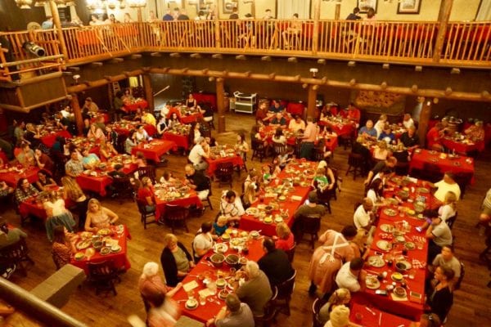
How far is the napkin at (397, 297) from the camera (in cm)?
543.4
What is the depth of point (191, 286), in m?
5.80
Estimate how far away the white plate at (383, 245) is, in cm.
659.0
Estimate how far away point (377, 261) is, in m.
6.21
